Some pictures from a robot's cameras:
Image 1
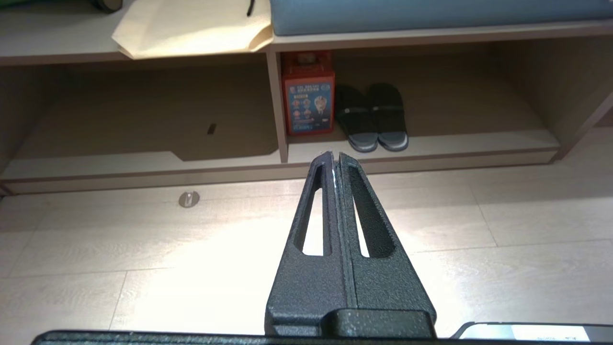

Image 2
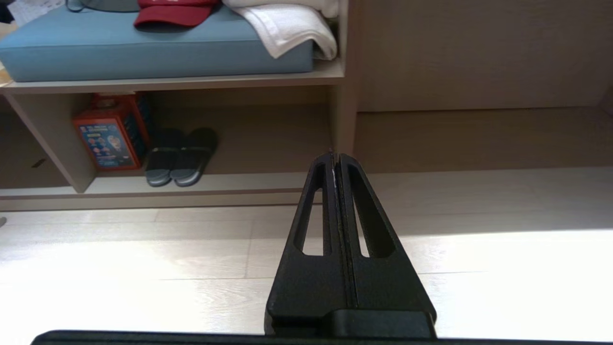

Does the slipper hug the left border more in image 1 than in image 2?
no
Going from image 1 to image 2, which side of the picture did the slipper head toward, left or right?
left
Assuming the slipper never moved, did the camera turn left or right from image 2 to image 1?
left
